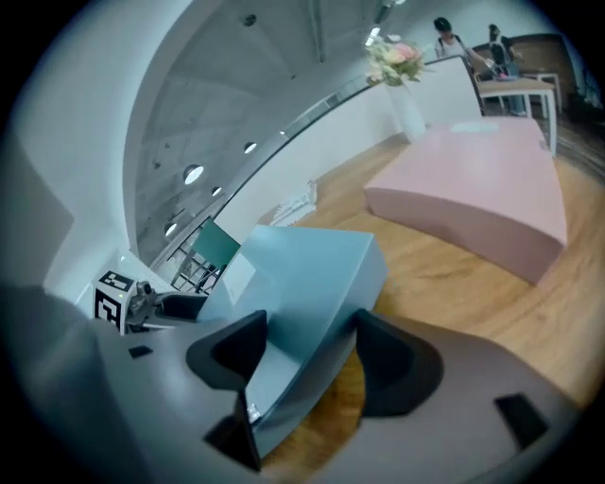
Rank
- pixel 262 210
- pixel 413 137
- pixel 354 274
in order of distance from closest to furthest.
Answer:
pixel 354 274 → pixel 413 137 → pixel 262 210

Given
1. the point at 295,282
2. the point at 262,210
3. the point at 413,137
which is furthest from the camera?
the point at 262,210

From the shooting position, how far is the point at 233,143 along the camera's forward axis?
4.735 metres

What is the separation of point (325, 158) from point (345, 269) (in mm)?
665

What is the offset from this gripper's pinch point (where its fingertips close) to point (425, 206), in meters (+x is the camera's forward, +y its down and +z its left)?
(0.021, -0.089, -0.135)

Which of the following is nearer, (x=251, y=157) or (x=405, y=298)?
(x=405, y=298)

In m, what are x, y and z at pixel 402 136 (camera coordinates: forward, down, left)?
(0.431, -0.411, -0.372)

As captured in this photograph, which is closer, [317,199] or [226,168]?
[317,199]

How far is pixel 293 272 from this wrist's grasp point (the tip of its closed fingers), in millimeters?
27

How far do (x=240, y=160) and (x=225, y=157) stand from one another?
0.671 metres

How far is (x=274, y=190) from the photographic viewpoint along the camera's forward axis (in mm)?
748

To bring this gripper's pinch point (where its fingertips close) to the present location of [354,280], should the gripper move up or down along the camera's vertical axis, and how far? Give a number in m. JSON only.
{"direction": "up", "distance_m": 0.028}

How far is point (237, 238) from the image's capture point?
1.027 meters

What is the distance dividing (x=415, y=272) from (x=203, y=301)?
0.340 metres

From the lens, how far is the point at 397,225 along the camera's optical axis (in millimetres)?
193

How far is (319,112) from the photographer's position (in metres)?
4.258

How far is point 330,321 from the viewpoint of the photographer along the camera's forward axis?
7.4cm

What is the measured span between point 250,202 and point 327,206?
0.608 metres

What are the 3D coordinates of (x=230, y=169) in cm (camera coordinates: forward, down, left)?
(543.3, -309.0, 348.2)

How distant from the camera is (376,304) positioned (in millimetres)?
140

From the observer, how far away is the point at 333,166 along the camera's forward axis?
63.7 cm

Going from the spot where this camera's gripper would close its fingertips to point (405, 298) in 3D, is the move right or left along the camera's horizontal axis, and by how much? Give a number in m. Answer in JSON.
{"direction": "right", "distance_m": 0.107}

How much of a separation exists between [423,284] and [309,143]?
677 millimetres

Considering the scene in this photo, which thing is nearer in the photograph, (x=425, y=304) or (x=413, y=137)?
(x=425, y=304)

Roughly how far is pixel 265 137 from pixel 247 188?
5.599 m

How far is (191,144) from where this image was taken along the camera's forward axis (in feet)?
9.470

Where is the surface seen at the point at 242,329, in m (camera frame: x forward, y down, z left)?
(0.063, 0.047, 0.035)
